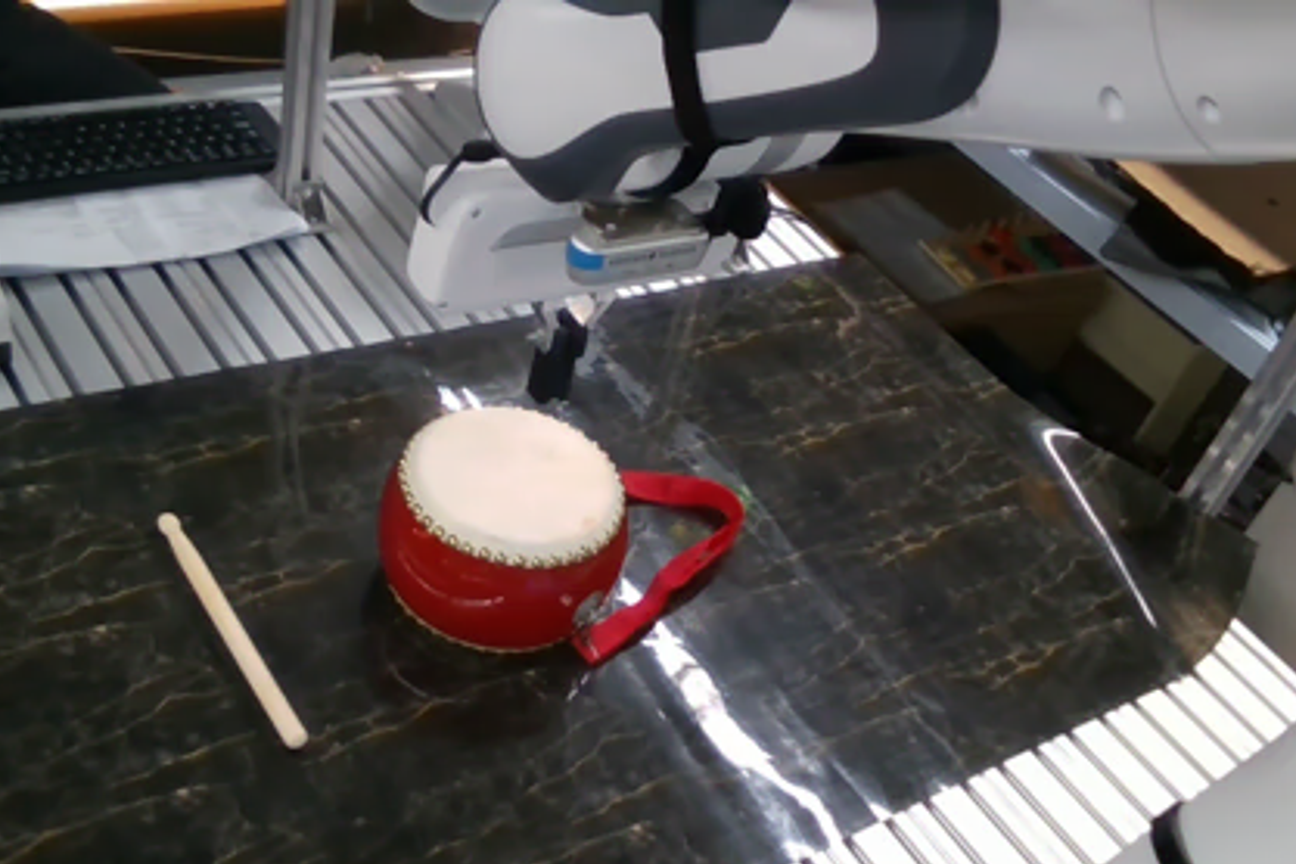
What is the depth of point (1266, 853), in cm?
46.1
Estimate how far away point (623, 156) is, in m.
0.57
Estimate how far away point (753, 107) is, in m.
0.51
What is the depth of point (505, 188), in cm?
73.1
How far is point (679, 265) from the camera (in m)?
0.83
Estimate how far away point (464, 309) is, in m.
0.77
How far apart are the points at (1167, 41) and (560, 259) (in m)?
0.41
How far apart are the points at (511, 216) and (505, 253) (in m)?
0.02
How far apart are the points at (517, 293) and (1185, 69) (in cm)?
42.9
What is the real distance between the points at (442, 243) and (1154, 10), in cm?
40.8
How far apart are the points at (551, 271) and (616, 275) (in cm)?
4.6
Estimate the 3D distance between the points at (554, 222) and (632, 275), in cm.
7.3
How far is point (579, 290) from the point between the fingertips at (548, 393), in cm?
9.3
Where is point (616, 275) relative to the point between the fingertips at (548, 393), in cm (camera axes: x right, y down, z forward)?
4.5, -6.0, -6.9
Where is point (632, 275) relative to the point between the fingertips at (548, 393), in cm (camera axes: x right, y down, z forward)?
5.3, -6.1, -6.2
